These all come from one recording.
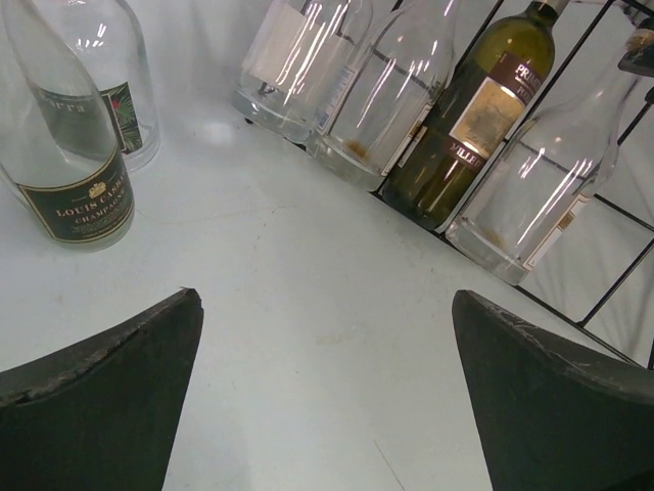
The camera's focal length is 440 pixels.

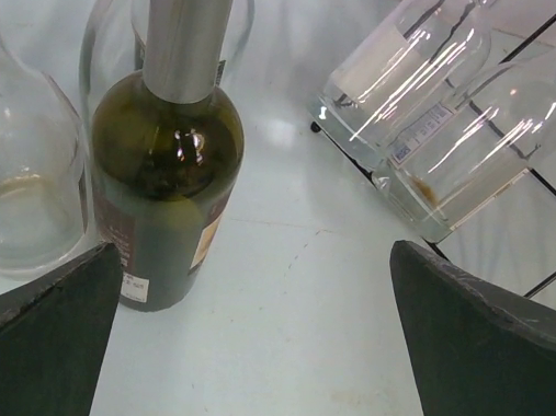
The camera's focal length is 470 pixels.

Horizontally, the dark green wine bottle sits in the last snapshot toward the left.
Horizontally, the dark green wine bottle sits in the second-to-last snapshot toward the right.
